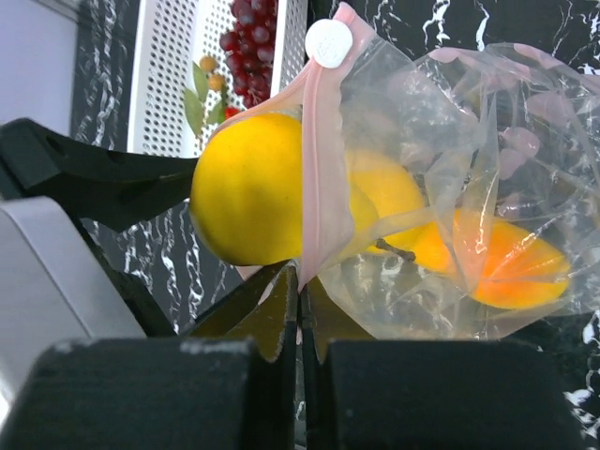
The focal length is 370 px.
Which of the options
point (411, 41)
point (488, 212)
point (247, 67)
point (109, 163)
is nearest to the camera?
point (109, 163)

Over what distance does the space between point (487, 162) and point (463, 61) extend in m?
0.095

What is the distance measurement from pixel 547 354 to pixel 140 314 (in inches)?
13.08

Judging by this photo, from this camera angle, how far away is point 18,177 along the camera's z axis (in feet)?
0.354

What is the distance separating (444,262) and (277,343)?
10.26 inches

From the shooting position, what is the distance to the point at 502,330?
0.328 m

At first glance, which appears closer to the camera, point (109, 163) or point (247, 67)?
point (109, 163)

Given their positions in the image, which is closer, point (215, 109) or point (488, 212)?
point (488, 212)

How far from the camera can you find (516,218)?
1.063 ft

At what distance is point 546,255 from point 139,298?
32.0cm

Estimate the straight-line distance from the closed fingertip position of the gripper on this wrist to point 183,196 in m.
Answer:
0.085

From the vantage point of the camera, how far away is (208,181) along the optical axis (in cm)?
15.7

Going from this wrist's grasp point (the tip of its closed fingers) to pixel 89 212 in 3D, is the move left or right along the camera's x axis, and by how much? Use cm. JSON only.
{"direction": "left", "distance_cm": 8.5}

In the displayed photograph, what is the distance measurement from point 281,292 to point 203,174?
72mm

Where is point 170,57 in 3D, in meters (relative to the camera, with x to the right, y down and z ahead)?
(-0.194, -0.249, 0.528)

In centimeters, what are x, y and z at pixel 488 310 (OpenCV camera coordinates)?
(16.8, 7.4, 33.1)

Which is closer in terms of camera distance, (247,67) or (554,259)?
(554,259)

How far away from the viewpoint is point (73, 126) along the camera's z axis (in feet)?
2.394

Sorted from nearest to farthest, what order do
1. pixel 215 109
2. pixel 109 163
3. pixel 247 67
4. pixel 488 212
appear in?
1. pixel 109 163
2. pixel 488 212
3. pixel 247 67
4. pixel 215 109

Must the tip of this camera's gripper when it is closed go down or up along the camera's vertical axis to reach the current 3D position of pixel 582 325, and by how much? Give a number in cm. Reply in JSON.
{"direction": "down", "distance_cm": 6.2}

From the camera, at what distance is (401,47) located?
39.8cm

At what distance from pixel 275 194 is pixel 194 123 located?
0.437 metres

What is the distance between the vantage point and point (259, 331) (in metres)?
0.085

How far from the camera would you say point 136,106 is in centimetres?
49.2

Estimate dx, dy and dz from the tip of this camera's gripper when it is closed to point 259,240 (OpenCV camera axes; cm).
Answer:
(-1.8, -1.4, 1.3)

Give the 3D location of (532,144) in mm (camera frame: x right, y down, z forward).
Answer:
(201, -74, 320)

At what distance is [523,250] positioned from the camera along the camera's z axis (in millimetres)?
315
